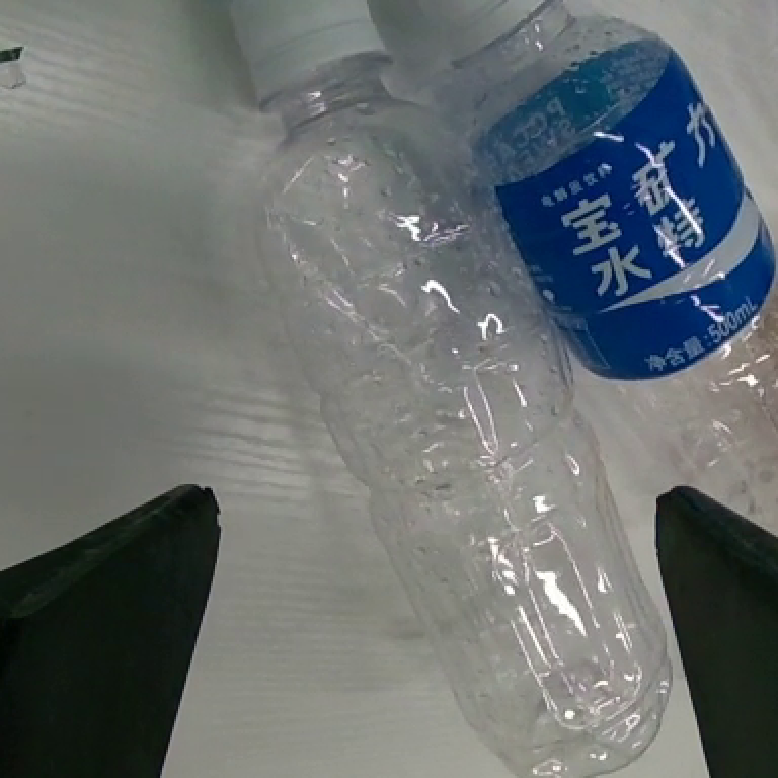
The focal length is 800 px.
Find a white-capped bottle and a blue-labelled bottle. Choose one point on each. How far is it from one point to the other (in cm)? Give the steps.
White-capped bottle: at (464, 345), depth ≈ 18.7 cm
Blue-labelled bottle: at (598, 146), depth ≈ 17.3 cm
Offset in the image plane ≈ 5.1 cm
Depth offset = 18.7 - 17.3 = 1.4 cm
Distance = sqrt(offset in the image plane^2 + depth offset^2) = sqrt(5.1^2 + 1.4^2) = 5.3 cm
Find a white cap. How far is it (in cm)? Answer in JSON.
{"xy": [302, 21], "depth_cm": 16.9}
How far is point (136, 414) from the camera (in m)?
0.199
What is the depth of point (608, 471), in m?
0.279
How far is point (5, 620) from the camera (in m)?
0.083
